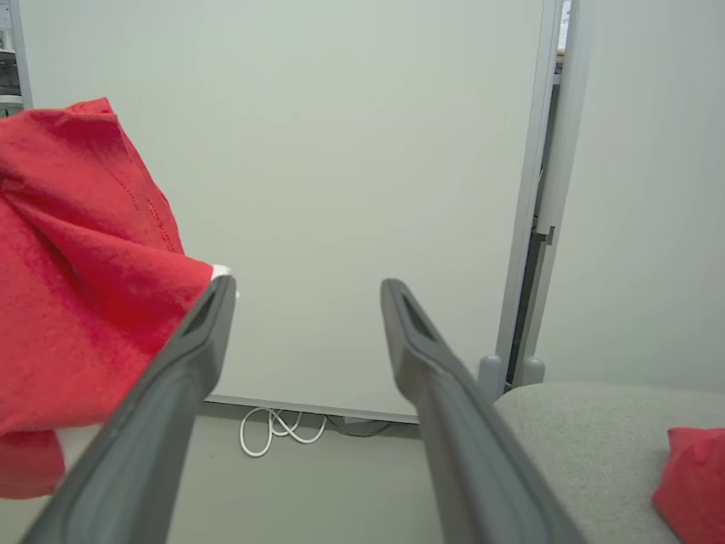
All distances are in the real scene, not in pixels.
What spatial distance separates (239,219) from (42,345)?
1.995 ft

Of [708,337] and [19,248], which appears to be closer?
[19,248]

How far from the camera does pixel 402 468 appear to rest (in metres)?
0.78

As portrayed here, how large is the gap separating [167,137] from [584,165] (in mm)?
745

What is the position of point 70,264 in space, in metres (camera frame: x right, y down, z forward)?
(-0.128, -0.003, 0.146)

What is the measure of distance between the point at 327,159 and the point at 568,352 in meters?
0.59

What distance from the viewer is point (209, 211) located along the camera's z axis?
707mm

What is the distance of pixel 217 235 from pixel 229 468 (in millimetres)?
484

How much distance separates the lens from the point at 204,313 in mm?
89

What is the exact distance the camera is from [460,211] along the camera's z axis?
690mm

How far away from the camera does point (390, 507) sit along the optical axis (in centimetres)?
69.1

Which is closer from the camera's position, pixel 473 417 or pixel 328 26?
pixel 473 417

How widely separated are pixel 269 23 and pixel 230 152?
0.743 ft

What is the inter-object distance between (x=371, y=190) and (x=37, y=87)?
2.313 feet

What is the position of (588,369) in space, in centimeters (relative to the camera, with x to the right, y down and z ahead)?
(43.4, 18.9, 77.1)

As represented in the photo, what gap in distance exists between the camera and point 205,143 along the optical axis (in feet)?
2.19

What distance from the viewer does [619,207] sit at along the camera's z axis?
0.67 metres

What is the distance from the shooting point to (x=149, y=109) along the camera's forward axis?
2.141ft

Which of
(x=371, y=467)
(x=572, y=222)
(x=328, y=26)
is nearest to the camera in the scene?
(x=328, y=26)

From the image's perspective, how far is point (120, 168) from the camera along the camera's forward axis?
17.1cm

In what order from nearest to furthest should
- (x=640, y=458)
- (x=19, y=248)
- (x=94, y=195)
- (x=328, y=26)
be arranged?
(x=19, y=248) < (x=94, y=195) < (x=640, y=458) < (x=328, y=26)

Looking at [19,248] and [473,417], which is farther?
[19,248]

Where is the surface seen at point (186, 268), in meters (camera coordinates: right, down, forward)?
(-0.081, -0.002, 0.161)
